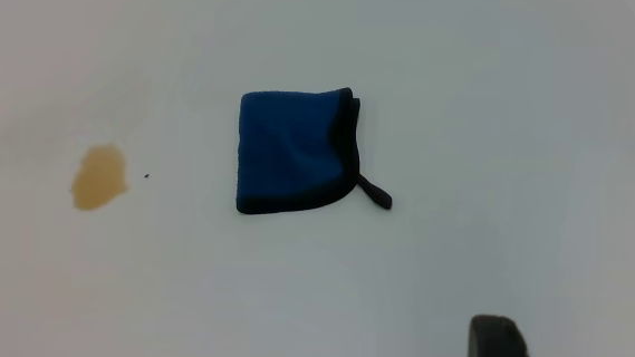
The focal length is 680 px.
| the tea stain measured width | 4.6 cm |
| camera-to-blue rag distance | 59.7 cm |
